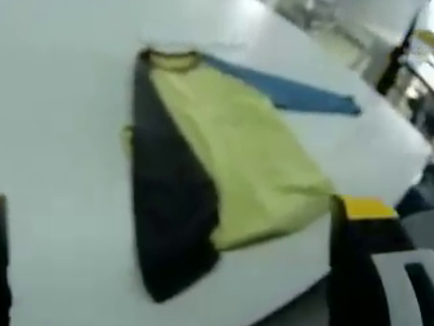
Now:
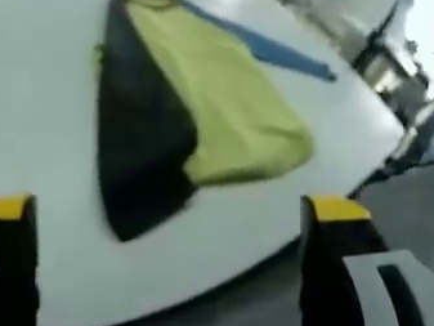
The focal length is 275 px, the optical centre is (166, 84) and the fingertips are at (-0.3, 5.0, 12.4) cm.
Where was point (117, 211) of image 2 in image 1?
[152, 278]
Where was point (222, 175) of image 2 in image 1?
[244, 239]
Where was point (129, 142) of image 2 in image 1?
[160, 219]
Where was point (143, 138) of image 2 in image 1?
[172, 215]
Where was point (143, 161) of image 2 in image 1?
[173, 236]
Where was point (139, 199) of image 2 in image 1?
[171, 267]
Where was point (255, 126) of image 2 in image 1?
[275, 188]
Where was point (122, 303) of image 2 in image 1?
out of view
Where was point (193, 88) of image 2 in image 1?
[216, 156]
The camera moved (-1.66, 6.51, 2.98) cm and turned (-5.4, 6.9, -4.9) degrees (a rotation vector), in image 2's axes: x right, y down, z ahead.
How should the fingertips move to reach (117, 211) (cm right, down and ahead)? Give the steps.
Same point in image 1: (152, 278)
Lens distortion: too large to triangulate
Depth by eye: about 19.8 cm
Right of the camera: about -3.8 cm
Down from the camera: about 10.0 cm
Offset = (right, down, depth) - fingertips = (-3.8, 10.0, 19.8) - (-0.3, 5.0, 12.4) = (-3.5, 5.0, 7.4) cm
Between the fingers? no
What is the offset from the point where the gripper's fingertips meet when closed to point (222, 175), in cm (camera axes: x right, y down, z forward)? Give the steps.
Same point in image 1: (244, 239)
Lens distortion: too large to triangulate
Depth by eye: about 26.5 cm
Right of the camera: about 5.7 cm
Down from the camera: about 9.3 cm
Offset = (right, down, depth) - fingertips = (5.7, 9.3, 26.5) - (-0.3, 5.0, 12.4) = (6.0, 4.3, 14.1) cm
Between the fingers? no
